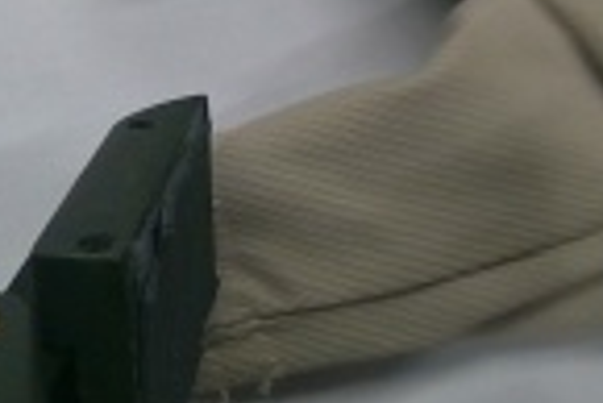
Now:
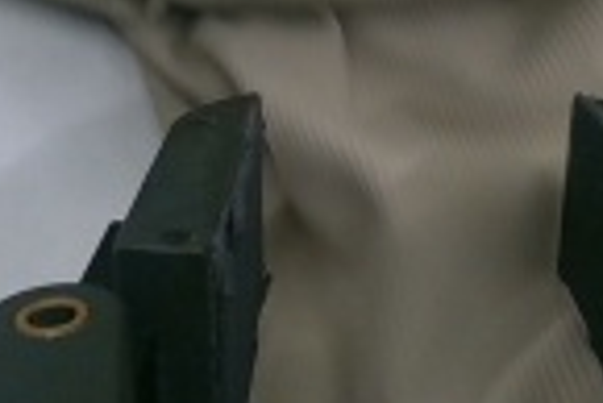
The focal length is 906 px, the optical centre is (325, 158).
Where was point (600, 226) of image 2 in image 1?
on the gripper
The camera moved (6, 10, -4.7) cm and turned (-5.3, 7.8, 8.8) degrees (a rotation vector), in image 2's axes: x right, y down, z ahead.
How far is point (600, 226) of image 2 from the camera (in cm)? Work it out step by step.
Match in image 1: it moves with the camera, so can't triangulate
Depth by eye ≈ 9.6 cm
